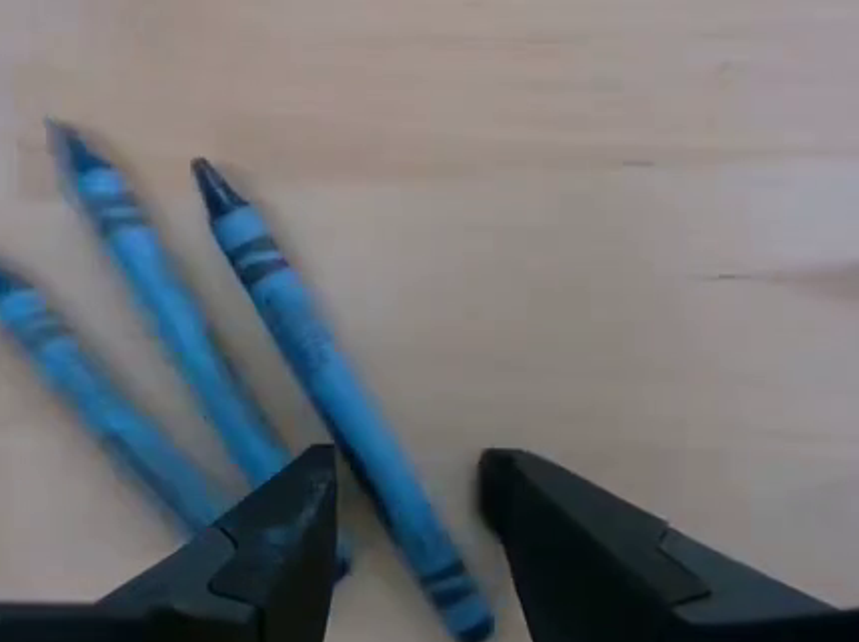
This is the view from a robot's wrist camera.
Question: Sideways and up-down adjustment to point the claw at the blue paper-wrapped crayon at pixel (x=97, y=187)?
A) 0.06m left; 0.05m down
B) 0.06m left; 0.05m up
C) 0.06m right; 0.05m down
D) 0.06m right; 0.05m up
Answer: B)

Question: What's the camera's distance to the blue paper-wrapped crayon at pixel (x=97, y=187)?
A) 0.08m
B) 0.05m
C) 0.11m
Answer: C)

